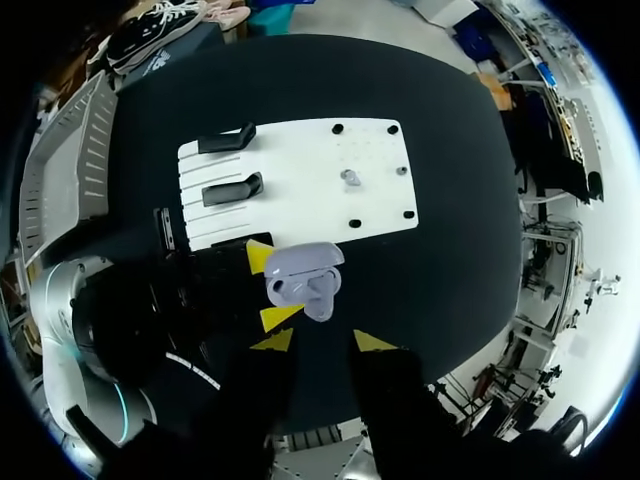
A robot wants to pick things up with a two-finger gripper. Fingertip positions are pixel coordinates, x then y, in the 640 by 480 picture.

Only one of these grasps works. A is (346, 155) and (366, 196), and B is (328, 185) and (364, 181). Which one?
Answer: B

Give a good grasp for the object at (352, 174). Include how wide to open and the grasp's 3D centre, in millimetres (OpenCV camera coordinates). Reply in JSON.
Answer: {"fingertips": [[337, 158], [357, 201]], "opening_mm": 56, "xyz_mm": [28, -84, 237]}

